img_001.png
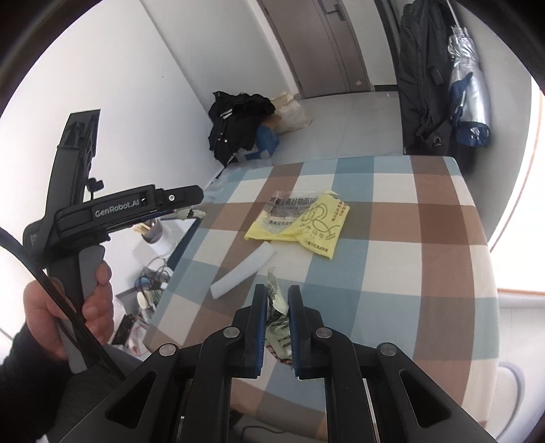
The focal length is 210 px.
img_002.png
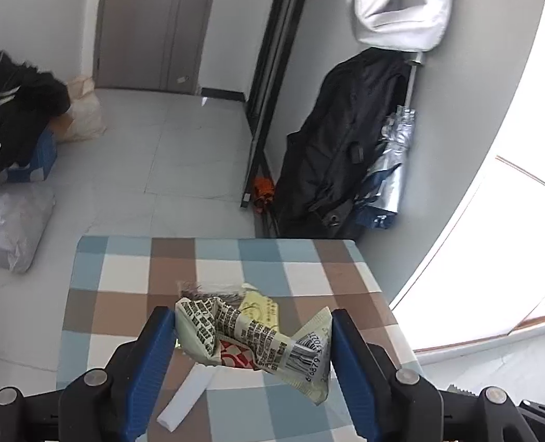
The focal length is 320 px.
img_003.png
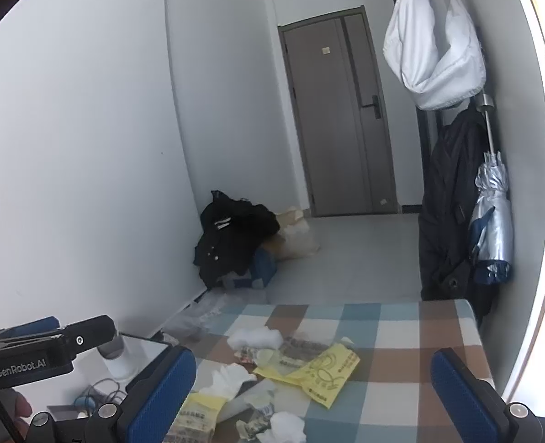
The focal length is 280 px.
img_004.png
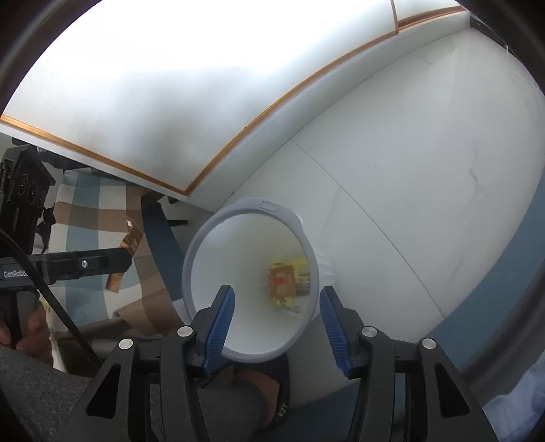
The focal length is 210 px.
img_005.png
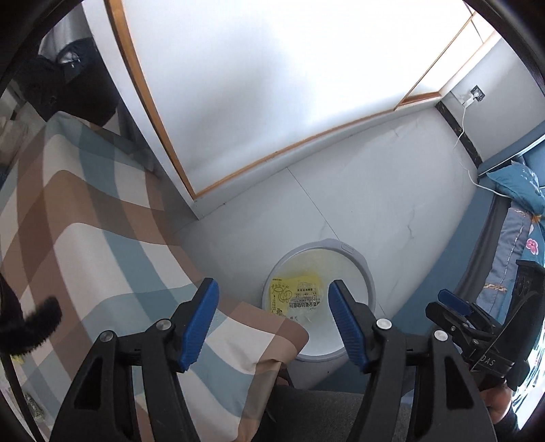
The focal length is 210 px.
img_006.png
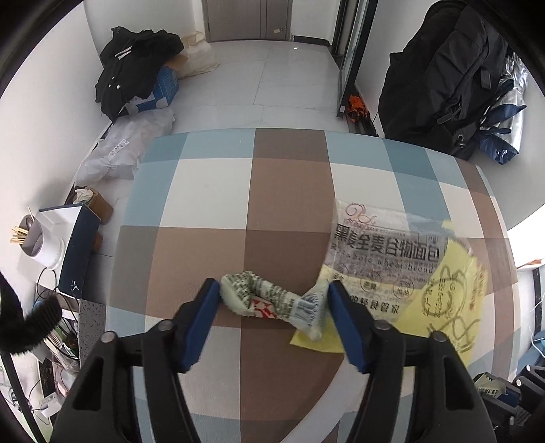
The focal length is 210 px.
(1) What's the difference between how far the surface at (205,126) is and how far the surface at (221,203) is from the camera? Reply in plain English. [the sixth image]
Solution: My estimate is 0.653 meters.
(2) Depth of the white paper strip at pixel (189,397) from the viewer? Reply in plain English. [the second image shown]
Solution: Around 0.276 meters.
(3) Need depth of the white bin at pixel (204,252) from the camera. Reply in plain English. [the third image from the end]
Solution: Estimated at 0.297 meters.
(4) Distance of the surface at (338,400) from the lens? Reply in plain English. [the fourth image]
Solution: Close to 0.290 meters.
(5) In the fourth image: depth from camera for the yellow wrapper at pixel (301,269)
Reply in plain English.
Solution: 0.402 meters.
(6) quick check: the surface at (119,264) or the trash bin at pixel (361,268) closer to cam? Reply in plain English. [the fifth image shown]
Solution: Going with the surface at (119,264).
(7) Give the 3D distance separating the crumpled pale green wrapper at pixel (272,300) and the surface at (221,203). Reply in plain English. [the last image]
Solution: Estimated: 0.078 meters.
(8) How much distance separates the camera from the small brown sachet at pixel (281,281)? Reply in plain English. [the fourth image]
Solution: Depth: 0.421 meters.
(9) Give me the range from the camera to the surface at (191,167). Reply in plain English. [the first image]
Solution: 1.157 meters, roughly.
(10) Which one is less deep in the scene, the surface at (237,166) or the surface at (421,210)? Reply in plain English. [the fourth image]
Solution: The nearer one is the surface at (421,210).
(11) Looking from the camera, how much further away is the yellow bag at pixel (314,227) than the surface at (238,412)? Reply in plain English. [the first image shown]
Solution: About 0.087 meters further away.
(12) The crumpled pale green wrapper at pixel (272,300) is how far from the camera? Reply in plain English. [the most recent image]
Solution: 0.105 meters, roughly.
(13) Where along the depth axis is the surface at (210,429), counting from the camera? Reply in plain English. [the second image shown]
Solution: Its depth is about 0.263 meters.
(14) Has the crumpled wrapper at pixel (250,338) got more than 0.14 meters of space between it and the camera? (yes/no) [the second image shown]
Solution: no
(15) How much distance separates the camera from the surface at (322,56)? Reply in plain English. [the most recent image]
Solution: About 1.259 meters from the camera.
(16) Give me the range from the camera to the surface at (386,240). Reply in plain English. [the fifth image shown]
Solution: 0.598 meters from the camera.
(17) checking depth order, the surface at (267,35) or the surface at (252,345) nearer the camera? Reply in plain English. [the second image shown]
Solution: The surface at (252,345) is the nearer one.
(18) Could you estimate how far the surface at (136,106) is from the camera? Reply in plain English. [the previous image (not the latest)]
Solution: About 0.150 meters from the camera.
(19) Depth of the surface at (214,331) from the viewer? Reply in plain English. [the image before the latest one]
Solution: Depth: 0.204 meters.
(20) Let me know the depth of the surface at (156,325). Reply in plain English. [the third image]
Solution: 1.194 meters, roughly.
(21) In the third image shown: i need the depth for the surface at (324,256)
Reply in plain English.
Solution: Around 1.810 meters.
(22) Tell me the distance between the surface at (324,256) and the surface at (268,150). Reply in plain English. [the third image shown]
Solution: 1.045 meters
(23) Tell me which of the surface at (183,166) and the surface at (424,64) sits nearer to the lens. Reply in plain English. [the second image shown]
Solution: That would be the surface at (424,64).
